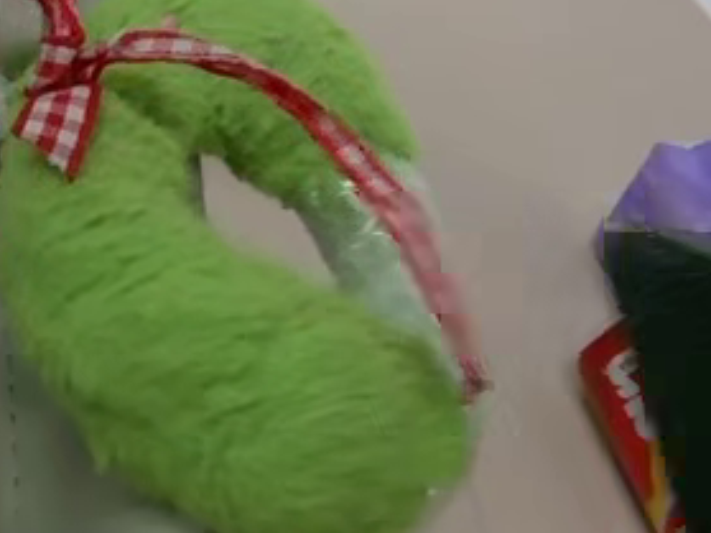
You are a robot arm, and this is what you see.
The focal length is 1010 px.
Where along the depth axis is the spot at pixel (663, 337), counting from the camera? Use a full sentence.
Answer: The spot at pixel (663, 337) is at a depth of 0.097 m.
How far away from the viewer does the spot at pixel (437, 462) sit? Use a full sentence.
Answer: Seen from the camera, the spot at pixel (437, 462) lies at a depth of 0.096 m.
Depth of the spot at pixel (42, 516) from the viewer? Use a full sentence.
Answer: The camera sees the spot at pixel (42, 516) at a depth of 0.100 m.
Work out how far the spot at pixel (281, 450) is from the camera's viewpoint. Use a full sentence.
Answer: The camera is separated from the spot at pixel (281, 450) by 0.091 m.
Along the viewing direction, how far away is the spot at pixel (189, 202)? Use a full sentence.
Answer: Measured from the camera, the spot at pixel (189, 202) is 0.104 m away.
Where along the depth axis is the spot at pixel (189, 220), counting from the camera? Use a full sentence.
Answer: The distance between the lens and the spot at pixel (189, 220) is 0.102 m.
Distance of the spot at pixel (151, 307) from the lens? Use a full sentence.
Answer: The spot at pixel (151, 307) is at a depth of 0.095 m.
